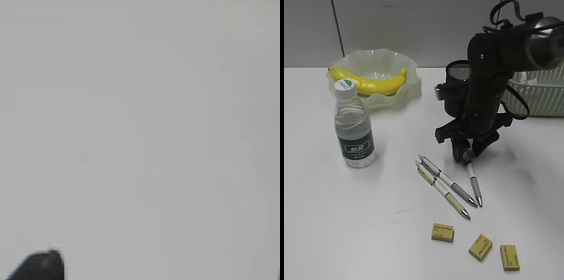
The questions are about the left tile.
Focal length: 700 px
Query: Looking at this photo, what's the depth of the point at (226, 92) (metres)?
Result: That's 0.495m.
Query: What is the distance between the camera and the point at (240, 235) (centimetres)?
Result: 41.6cm.
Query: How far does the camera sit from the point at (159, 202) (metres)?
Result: 0.431m.
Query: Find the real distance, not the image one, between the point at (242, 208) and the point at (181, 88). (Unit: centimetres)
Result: roughly 11.0cm
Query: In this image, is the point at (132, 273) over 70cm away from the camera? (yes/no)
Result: No.
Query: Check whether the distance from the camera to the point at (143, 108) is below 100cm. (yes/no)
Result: Yes.
